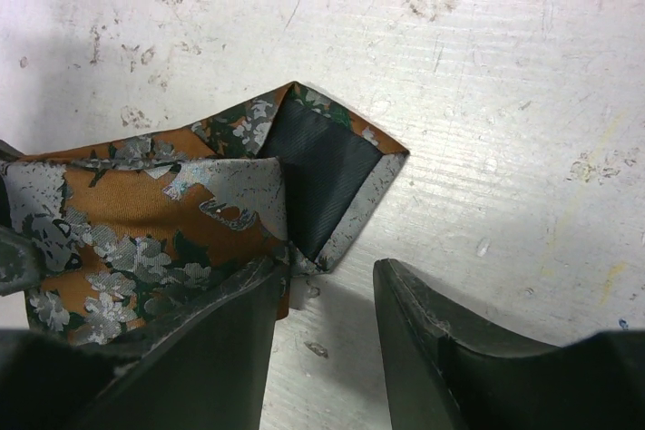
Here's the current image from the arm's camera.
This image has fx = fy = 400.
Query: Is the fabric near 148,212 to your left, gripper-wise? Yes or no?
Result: Yes
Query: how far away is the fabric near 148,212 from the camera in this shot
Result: ~12.7cm
